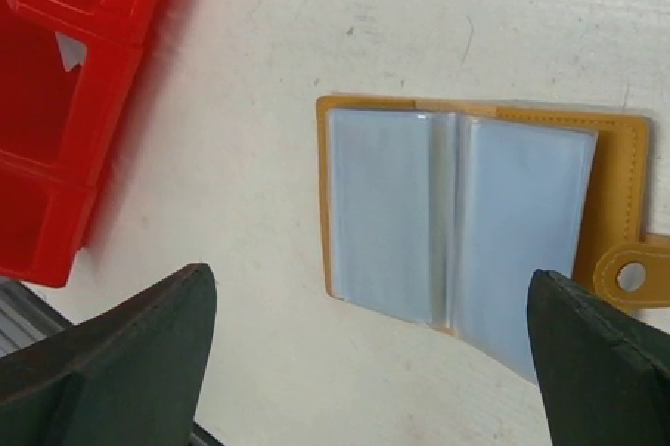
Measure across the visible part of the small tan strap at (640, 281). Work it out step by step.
Real size ≈ 2.3 cm
Edges: (640, 242), (640, 307)
Apparent size = 307 − 242 = 65 px
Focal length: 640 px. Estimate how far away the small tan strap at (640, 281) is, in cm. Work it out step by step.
Distance = focal length × real size ÷ apparent size = 640 × 2.3 ÷ 65 = 22.6 cm
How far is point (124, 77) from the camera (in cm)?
38.5
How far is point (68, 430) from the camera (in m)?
0.079
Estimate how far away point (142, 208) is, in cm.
46.0
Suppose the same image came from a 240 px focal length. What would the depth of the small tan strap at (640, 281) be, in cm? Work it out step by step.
Distance = focal length × real size ÷ apparent size = 240 × 2.3 ÷ 65 = 8.5 cm
